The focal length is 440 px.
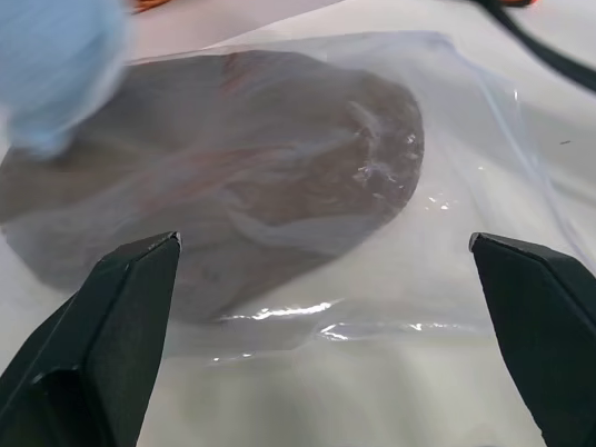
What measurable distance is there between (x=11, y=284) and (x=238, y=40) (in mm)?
269

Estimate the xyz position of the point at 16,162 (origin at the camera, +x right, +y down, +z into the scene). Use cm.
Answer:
(-15.9, -3.4, 24.1)

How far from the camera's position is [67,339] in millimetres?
61

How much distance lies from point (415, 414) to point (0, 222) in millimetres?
219

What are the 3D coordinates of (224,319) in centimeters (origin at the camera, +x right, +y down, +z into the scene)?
(-3.3, 4.3, 19.4)

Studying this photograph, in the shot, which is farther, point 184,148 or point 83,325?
point 184,148

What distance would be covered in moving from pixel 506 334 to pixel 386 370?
4.04 inches

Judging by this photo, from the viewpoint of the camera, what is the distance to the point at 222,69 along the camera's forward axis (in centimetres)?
30.0

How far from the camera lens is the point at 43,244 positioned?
0.210m

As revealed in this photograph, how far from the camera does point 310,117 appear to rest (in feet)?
0.855

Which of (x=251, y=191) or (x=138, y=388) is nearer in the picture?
(x=138, y=388)

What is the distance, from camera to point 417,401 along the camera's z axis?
0.572 ft

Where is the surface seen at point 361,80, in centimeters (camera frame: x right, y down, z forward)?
(4.3, -9.6, 29.5)

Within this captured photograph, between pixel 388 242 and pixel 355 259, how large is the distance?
0.069 feet

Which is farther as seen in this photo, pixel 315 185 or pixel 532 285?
pixel 315 185

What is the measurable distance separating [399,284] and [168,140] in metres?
0.147

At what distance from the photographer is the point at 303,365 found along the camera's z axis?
0.601 feet

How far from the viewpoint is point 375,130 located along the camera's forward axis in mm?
263

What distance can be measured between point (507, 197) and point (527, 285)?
0.621ft

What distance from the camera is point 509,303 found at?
0.087 m

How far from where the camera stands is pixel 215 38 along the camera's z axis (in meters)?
0.379
